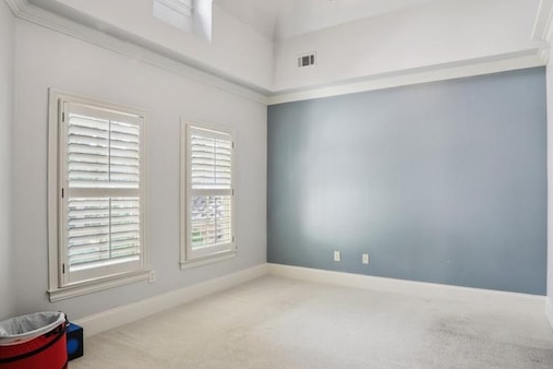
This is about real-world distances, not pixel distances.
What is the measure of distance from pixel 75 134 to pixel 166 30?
1410mm

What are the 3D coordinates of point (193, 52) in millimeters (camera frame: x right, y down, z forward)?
(-903, -1433, 4055)

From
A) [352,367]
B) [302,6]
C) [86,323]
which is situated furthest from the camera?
[302,6]

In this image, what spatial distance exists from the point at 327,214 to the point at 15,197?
358cm

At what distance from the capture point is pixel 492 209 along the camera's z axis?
13.3 ft

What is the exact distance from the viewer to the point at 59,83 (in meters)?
3.06

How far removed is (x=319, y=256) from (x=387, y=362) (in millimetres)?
2545

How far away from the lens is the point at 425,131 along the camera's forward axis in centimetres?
446

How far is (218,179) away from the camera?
4676mm

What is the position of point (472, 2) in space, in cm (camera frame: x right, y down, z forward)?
(215, -198, 402)

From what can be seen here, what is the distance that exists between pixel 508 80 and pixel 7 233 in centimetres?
491

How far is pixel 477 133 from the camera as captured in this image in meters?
4.16

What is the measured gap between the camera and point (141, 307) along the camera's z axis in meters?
3.64

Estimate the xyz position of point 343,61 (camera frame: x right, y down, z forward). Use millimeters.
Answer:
(872, -1599, 4804)

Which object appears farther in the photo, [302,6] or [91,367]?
[302,6]

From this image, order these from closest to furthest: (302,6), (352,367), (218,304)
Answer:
1. (352,367)
2. (218,304)
3. (302,6)

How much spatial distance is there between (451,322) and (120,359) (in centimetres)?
297

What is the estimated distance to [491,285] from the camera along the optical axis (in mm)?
4033

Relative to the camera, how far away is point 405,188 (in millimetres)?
4571

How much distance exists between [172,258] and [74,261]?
1.09 metres

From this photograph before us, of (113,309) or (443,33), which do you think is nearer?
(113,309)

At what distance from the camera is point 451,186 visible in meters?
4.30

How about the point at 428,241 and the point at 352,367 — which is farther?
the point at 428,241
